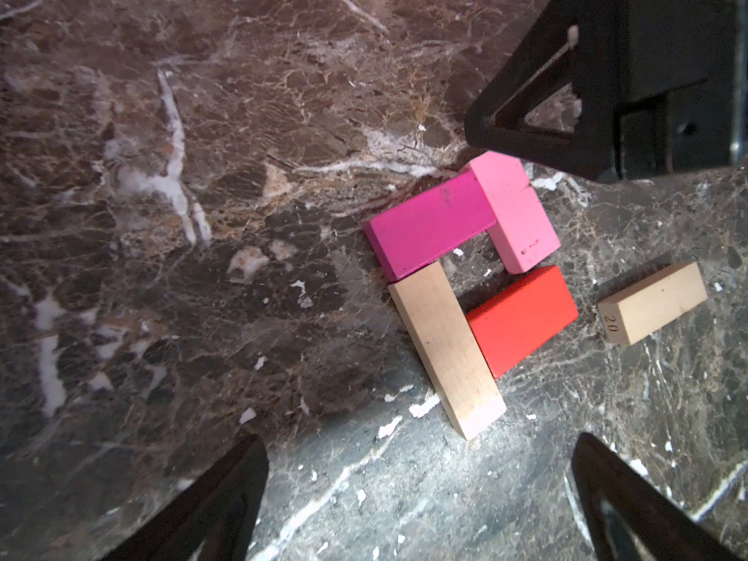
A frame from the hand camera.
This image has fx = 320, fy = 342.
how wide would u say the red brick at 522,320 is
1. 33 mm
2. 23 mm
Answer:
1
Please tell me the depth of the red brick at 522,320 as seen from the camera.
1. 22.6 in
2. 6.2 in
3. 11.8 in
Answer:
2
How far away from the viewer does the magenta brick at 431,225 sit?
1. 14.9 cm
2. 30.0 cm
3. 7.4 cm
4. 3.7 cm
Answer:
1
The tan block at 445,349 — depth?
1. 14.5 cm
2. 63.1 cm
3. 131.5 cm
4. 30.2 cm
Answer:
1
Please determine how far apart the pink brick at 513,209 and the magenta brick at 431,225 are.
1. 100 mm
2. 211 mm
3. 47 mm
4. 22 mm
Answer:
3
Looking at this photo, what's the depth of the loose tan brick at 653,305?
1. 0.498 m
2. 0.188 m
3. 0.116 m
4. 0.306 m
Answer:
2
